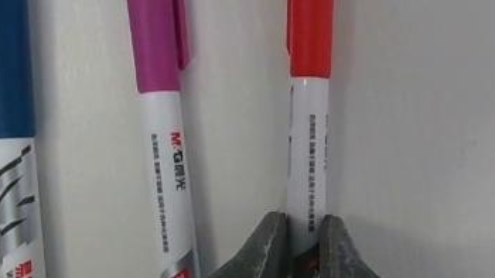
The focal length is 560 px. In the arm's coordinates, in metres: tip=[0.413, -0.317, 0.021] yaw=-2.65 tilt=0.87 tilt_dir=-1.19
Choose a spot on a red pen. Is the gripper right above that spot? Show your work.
Red pen: at (307, 160)
Spot straight below the gripper: (332, 228)
Offset right in the image ≈ -0.008 m
Offset up in the image ≈ 0.019 m
Image right, in the arm's axes = (cos(yaw), sin(yaw)) = (cos(-2.65), sin(-2.65)) = (-0.882, -0.472)
Image up, in the arm's axes = (-sin(yaw), cos(yaw)) = (0.472, -0.882)
Move = offset right * image right + offset up * image up = -0.008 * (-0.882, -0.472) + 0.019 * (0.472, -0.882) = (0.016, -0.013) m
New position = tip + move = (0.413, -0.317) + (0.016, -0.013) = (0.429, -0.330) m
Distance to move = sqrt(0.016^2 + (-0.013)^2) = 0.021 m
Lined up (within 0.02 m)? 0.021 >= 0.02, so no
